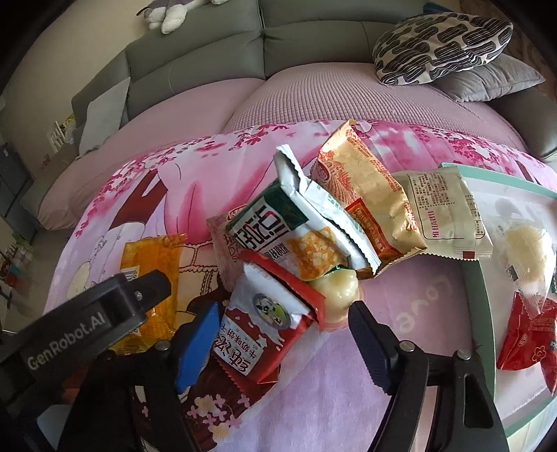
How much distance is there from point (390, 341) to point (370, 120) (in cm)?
30.1

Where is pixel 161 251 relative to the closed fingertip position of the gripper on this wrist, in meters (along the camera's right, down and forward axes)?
(-0.094, -0.032, 0.017)

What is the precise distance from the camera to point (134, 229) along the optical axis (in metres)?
0.196

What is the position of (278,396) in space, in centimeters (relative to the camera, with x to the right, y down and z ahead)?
(-0.3, 9.2, 10.7)

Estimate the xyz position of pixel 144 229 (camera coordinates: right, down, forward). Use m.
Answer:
(-0.146, -0.017, 0.193)

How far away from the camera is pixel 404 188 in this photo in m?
0.129

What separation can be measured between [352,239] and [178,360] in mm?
84

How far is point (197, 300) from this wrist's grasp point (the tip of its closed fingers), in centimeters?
7.0

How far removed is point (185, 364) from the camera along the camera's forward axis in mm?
66

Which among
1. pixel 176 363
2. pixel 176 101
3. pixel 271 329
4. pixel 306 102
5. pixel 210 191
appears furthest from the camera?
pixel 176 101

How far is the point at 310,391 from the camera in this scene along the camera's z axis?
106 mm

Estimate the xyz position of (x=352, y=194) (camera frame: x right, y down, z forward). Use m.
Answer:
(0.037, -0.028, 0.109)

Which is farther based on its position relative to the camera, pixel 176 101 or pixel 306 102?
pixel 176 101

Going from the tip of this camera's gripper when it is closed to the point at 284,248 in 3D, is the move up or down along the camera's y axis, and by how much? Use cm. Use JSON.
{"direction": "up", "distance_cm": 3.5}

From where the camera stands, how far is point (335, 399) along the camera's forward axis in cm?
10.0

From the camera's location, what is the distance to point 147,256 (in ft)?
0.447

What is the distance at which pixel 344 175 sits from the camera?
0.110 meters

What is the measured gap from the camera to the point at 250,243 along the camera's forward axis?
11.0 cm

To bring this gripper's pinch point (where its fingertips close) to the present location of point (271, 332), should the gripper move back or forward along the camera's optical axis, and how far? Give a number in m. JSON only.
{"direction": "back", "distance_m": 0.036}

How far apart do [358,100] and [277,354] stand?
15.34 inches

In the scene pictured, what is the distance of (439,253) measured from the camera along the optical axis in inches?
4.04

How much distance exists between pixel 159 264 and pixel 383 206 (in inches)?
5.95

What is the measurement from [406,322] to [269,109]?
15.22 inches

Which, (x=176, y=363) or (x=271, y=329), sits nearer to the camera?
(x=176, y=363)

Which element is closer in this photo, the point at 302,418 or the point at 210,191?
the point at 302,418

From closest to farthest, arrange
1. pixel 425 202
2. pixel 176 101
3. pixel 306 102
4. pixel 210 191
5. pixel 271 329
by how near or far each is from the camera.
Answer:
pixel 271 329 < pixel 425 202 < pixel 210 191 < pixel 306 102 < pixel 176 101

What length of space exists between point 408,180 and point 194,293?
7.15 inches
